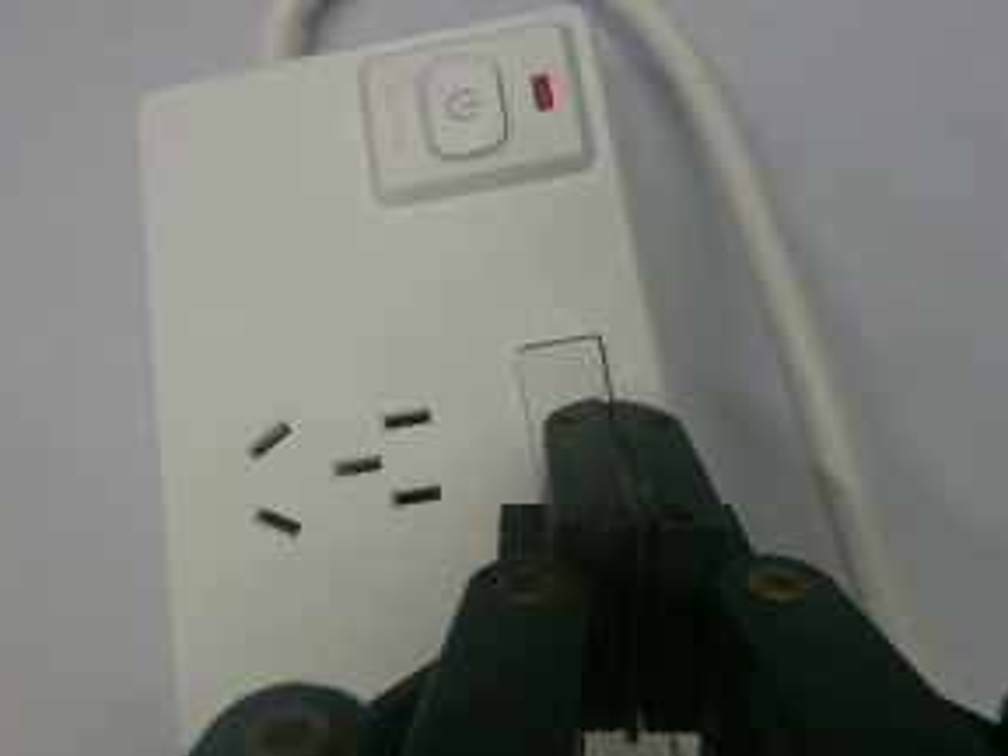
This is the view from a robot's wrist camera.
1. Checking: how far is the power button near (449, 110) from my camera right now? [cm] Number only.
12.9
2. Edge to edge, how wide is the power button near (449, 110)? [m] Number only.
0.014
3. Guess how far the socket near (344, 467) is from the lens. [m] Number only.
0.123
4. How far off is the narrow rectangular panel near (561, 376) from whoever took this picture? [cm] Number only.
12.2
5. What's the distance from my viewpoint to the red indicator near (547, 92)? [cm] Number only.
12.9
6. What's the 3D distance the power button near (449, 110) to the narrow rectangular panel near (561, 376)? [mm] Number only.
50
